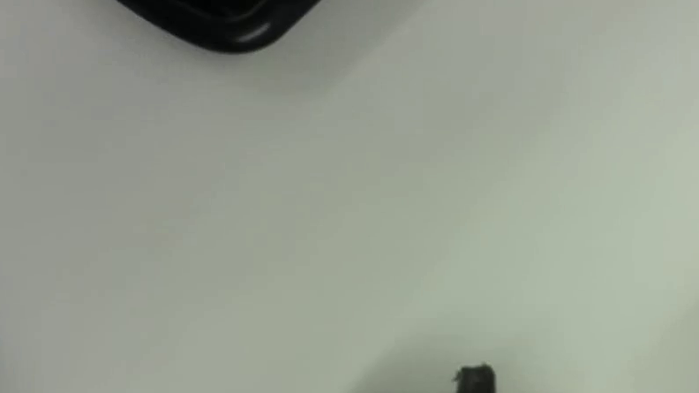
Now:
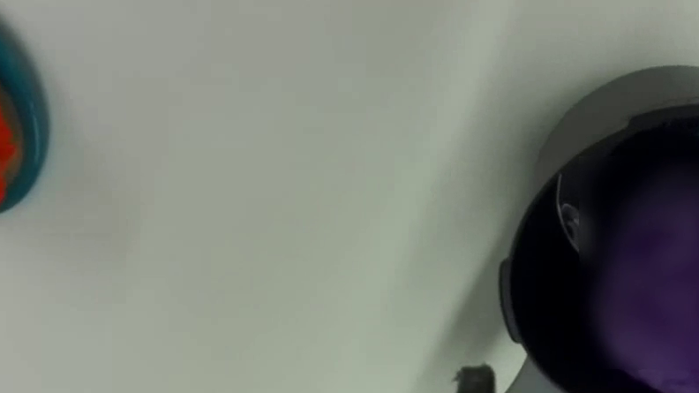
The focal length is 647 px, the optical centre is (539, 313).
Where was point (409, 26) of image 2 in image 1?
[288, 355]
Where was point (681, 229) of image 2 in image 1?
out of view
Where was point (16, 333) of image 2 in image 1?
out of view
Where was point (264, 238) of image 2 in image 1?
out of view
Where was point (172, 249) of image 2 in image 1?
out of view
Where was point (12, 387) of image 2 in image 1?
out of view
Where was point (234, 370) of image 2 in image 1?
out of view
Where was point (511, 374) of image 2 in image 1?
out of view
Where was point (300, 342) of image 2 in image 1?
out of view
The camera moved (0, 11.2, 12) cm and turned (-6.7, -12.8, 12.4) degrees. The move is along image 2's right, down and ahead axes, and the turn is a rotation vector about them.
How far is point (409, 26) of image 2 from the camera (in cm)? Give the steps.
Match in image 1: (288, 355)
Lens distortion: small
Without the rotation = (288, 355) rotated by (6.7, 12.8, -12.4) degrees = (449, 314)
Parallax in y = 314 - 26 = 288 px
Pixels from centre = 314 - 313 = 1 px
Depth = (focal length · move down - pixels from centre · move ahead) / parallax = (647 · 11.2 - 1 · 12) / 288 = (7246.4 - 12) / 288 = 7234.4 / 288 = 25.1 cm
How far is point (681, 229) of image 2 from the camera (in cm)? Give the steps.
Match in image 1: out of view, so can't triangulate
Depth by eye ≈ 21.4 cm
